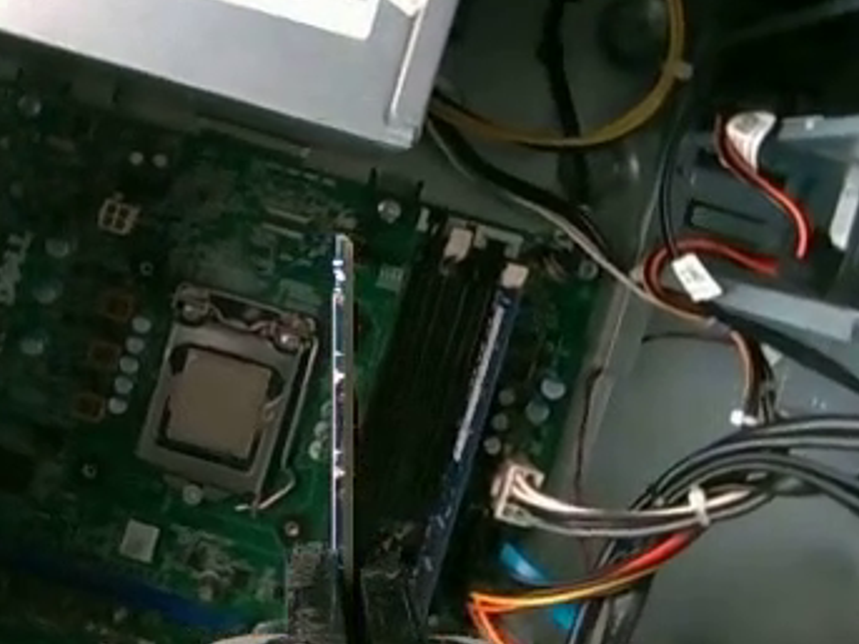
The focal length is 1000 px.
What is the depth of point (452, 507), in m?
0.324
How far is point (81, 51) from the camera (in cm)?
20.8
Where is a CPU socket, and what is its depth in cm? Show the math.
Location: (234, 364)
Edge pixels: (201, 485), (250, 301)
Span in the image = √((250 − 201)² + (485 − 301)²) = 190 px
True span ≈ 6.7 cm
Depth = focal length × true span / span in the image = 1000 × 6.7 / 190 = 35.3 cm
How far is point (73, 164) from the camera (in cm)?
35.1
